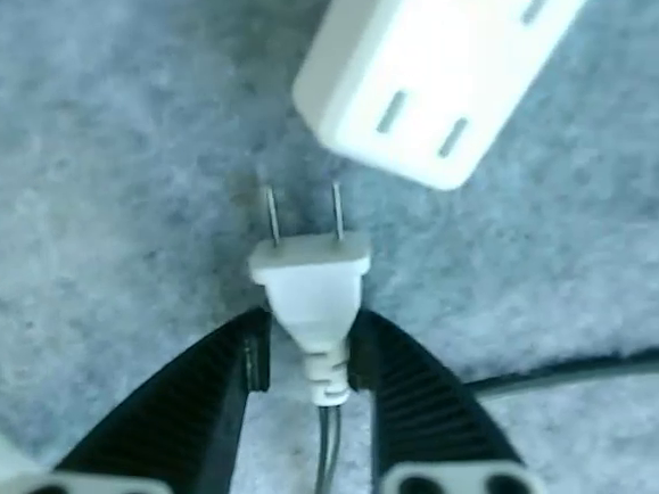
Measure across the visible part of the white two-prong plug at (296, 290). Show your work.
True size ~ 2.2 cm
Opposite edges: (258, 284), (360, 300)
Apparent size = sqrt((360 - 258)**2 + (300 - 284)**2) = 103 px
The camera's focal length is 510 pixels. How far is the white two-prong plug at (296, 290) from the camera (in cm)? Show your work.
Distance = focal length * true size / apparent size = 510 * 2.2 / 103 = 10.9 cm
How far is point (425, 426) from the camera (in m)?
0.087
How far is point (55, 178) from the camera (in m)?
0.104
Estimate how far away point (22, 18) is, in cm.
9.0
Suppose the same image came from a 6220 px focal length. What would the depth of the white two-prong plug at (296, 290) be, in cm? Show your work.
Distance = focal length * true size / apparent size = 6220 * 2.2 / 103 = 132.9 cm
